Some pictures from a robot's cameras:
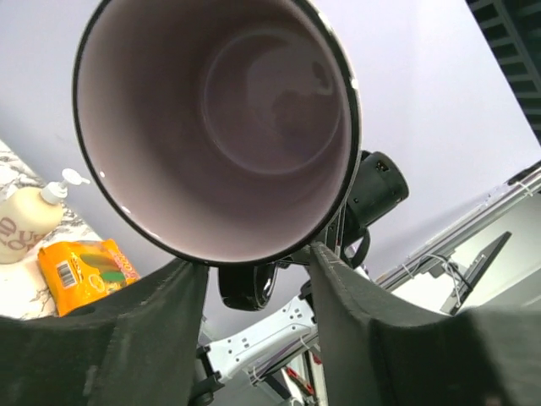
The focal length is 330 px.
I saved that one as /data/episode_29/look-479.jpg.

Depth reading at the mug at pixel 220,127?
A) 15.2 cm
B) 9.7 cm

A

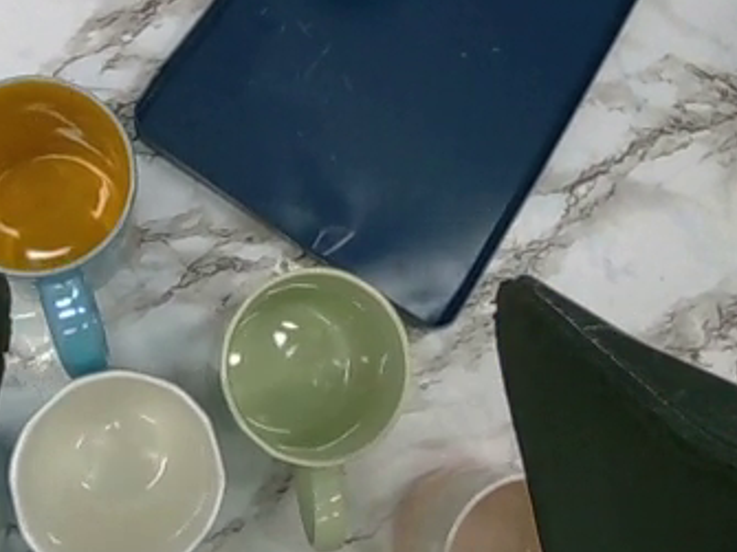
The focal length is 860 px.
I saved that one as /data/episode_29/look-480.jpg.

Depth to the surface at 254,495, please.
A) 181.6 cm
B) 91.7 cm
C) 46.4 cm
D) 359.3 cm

C

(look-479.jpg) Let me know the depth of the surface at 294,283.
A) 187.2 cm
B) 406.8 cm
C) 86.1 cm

C

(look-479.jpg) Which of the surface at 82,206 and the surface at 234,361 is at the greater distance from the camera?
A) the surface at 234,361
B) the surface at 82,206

B

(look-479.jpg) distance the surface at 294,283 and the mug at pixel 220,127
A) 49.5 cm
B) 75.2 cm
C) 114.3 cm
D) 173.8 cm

B

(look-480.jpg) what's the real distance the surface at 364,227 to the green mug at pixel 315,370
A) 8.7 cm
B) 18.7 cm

A

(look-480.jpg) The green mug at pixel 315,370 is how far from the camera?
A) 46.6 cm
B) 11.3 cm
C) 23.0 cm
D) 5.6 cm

A

